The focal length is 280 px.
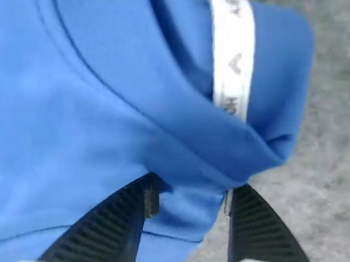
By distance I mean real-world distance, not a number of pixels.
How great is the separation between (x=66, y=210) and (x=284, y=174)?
0.106 meters

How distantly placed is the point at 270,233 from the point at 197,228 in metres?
0.054

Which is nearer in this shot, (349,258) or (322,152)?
(322,152)

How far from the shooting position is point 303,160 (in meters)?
0.119

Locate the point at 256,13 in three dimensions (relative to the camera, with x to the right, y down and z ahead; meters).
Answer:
(0.025, -0.036, 0.087)

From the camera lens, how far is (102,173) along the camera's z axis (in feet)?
0.424

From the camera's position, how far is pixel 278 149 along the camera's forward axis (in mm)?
109

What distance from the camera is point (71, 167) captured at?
12.9cm

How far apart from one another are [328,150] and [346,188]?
0.024m

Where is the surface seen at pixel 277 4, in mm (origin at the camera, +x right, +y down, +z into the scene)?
(32, -39, 88)

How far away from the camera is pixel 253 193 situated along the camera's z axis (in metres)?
0.111

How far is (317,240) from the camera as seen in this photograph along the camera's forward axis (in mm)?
146

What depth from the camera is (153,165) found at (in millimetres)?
122

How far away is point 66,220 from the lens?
14.3 centimetres

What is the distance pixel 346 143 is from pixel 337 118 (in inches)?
0.51

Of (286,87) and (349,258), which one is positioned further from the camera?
(349,258)

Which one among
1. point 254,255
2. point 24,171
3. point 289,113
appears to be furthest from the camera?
point 24,171

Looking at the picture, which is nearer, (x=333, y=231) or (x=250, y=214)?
(x=250, y=214)

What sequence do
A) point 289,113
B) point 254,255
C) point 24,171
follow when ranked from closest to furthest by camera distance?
point 254,255 < point 289,113 < point 24,171

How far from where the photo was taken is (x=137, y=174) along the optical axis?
0.128 metres

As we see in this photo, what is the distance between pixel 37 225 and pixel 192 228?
8.2 cm

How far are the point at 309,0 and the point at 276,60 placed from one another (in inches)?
0.77

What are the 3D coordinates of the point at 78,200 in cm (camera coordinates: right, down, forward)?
(-4.7, 3.4, 13.7)
